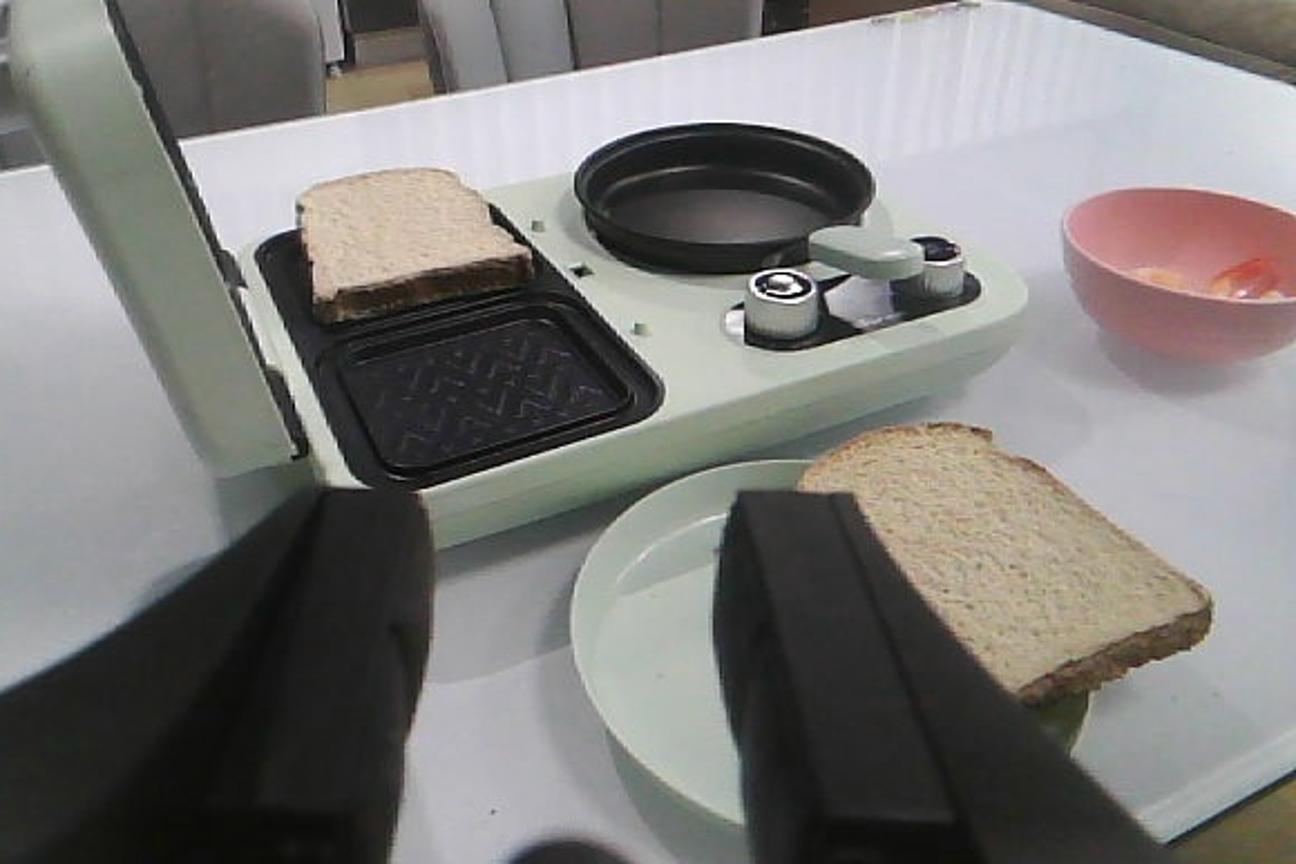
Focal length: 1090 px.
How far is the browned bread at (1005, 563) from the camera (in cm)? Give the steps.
Physical size ~ 13.6 cm
Edges: (847, 445), (1141, 665)
Size in pixels = sqrt((1141 - 847)**2 + (665 - 445)**2) = 367 px
Depth = focal length * physical size / size in pixels = 1090 * 13.6 / 367 = 40.4 cm
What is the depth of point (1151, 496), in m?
0.487
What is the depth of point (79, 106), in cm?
30.7
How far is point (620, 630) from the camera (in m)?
0.417
